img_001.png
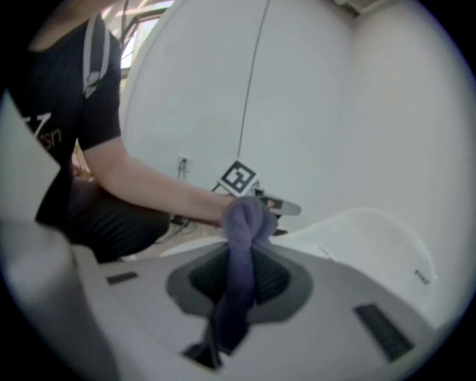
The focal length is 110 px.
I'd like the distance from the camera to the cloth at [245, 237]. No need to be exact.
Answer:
0.10 m, roughly.
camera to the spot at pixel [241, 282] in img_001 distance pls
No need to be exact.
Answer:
Roughly 0.08 m.
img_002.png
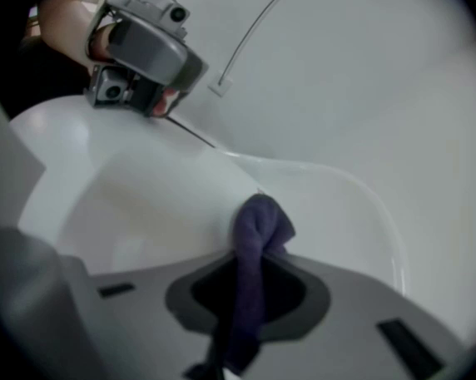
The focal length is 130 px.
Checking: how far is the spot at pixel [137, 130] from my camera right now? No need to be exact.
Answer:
Looks like 0.11 m.
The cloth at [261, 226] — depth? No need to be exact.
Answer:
About 0.11 m.
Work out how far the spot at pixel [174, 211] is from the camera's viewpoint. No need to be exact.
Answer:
Somewhere near 0.10 m.
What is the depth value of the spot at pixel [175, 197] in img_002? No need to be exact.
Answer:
It's 0.10 m away.
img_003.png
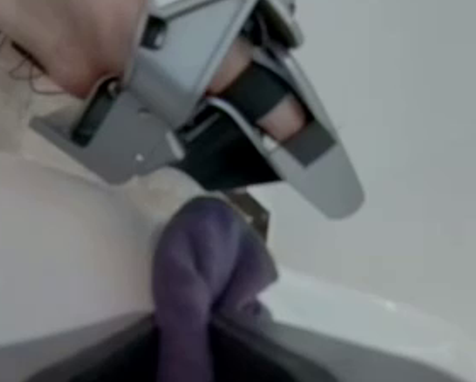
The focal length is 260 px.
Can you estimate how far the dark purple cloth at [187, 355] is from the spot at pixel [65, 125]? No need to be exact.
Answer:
Roughly 0.12 m in a straight line.
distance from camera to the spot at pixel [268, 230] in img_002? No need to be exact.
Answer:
Estimated at 0.11 m.
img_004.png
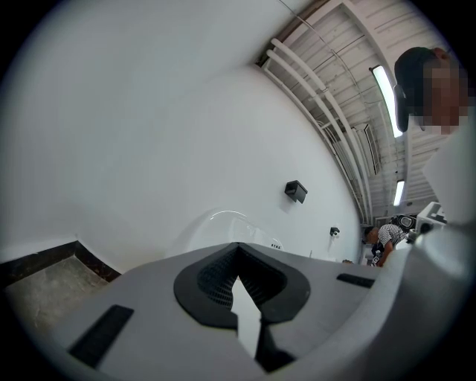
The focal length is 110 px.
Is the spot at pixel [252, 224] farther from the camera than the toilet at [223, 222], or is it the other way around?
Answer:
My answer is the spot at pixel [252, 224].
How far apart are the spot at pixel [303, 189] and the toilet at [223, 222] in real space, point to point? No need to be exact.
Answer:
Close to 0.77 m.
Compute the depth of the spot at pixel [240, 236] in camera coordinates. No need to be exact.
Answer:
Roughly 0.35 m.
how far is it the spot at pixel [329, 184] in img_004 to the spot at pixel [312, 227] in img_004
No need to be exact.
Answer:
About 0.78 m.
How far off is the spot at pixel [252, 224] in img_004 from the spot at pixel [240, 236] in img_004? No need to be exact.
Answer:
Looks like 0.06 m.
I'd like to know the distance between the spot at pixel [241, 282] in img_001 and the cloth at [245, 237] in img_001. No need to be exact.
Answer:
Best guess: 0.04 m.
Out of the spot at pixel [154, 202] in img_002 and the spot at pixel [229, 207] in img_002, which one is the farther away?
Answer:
The spot at pixel [229, 207] in img_002 sits farther back.
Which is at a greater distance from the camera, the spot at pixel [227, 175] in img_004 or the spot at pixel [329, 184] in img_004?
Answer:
The more distant is the spot at pixel [329, 184] in img_004.
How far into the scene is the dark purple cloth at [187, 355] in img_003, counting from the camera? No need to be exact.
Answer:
0.09 m.
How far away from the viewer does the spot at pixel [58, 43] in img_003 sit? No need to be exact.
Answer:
Looks like 0.08 m.
